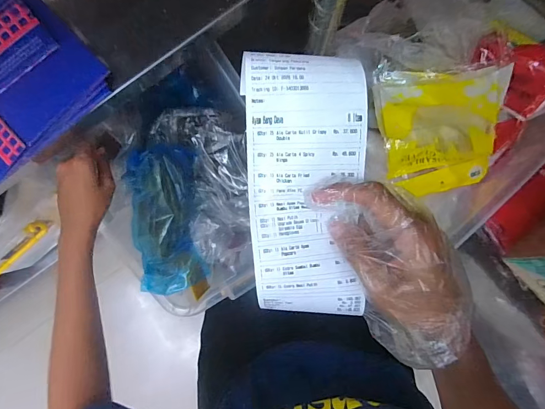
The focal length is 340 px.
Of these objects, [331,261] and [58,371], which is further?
[58,371]

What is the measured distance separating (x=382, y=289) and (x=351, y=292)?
3.3 cm

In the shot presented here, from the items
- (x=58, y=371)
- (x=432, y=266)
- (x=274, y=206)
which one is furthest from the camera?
(x=58, y=371)

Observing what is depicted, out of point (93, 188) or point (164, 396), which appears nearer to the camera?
point (93, 188)

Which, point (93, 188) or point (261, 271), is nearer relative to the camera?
point (261, 271)

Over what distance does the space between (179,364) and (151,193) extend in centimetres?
61.0

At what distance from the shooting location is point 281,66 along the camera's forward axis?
224 millimetres

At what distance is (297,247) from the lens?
246mm

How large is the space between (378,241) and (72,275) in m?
0.33

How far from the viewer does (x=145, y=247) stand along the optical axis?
0.49 m

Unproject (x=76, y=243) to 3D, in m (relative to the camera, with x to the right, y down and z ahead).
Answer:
(-0.222, 0.045, 0.366)

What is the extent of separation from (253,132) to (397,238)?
11.4cm

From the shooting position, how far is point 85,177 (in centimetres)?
37.5

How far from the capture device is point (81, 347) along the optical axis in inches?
14.15

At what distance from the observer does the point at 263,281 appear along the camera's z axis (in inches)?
9.73

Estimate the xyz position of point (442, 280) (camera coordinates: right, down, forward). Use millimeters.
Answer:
(103, 46, 217)

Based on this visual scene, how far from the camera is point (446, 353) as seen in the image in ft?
0.74

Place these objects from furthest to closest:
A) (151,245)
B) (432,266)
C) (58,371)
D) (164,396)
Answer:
(164,396), (151,245), (58,371), (432,266)

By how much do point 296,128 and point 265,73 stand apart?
4.2 cm

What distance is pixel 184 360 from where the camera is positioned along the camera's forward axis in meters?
0.89

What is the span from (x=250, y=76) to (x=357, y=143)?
0.272 feet

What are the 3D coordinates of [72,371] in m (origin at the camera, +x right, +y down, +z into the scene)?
(-0.216, 0.181, 0.348)

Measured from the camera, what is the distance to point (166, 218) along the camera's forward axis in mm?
476
